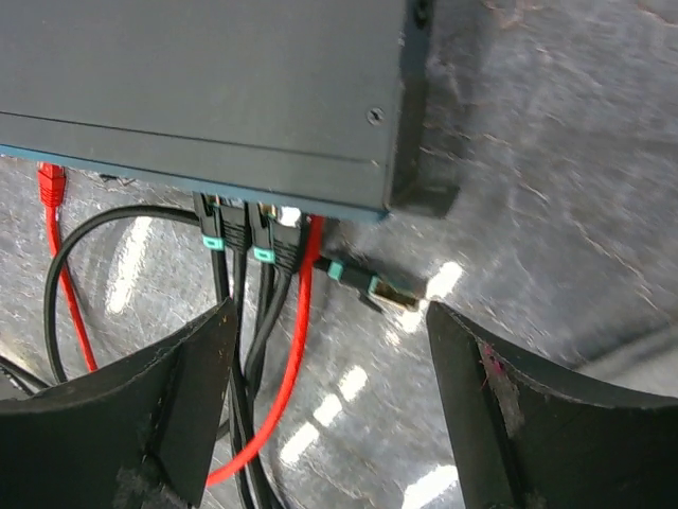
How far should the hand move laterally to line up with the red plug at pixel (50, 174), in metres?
Left: 0.172 m
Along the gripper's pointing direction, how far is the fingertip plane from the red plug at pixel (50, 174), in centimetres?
12.0 cm
